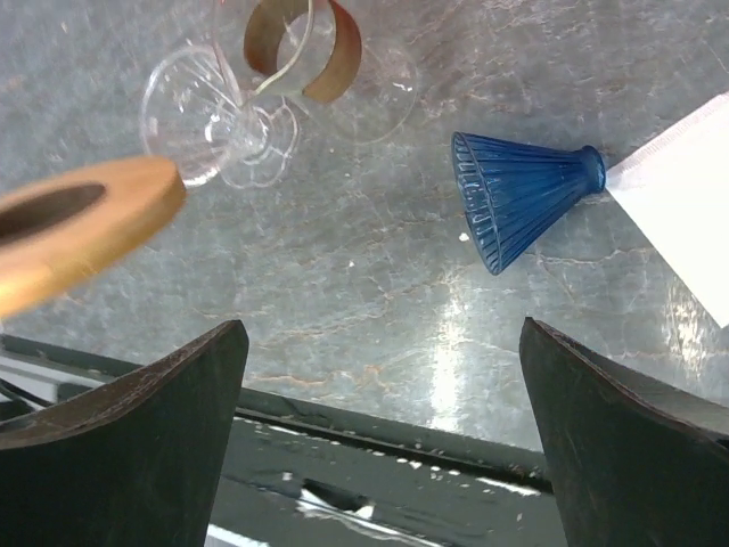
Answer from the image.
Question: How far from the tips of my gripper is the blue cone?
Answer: 17.6 cm

